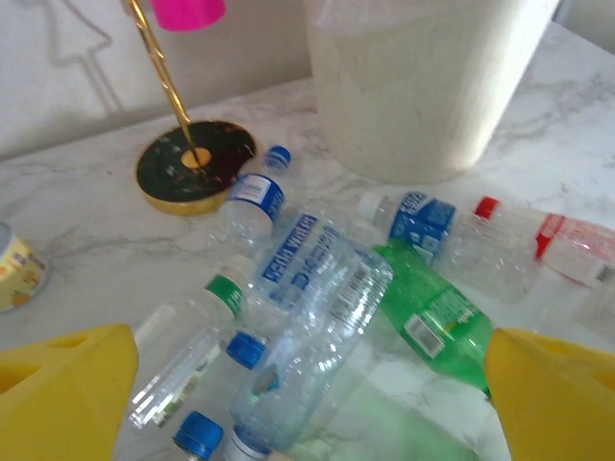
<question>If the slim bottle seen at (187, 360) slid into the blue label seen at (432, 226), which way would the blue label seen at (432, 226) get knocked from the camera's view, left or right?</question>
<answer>Right</answer>
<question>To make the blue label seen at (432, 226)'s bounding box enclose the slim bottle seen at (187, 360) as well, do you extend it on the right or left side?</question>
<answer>Left</answer>
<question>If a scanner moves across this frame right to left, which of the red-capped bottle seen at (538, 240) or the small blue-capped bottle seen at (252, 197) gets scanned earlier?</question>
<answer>The red-capped bottle</answer>
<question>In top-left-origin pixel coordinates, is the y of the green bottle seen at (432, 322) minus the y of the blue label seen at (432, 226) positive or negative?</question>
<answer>Positive</answer>
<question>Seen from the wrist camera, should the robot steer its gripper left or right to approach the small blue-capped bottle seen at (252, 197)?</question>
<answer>Left</answer>
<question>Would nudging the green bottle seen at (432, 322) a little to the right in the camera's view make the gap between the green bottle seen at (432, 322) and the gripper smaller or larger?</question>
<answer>Larger</answer>
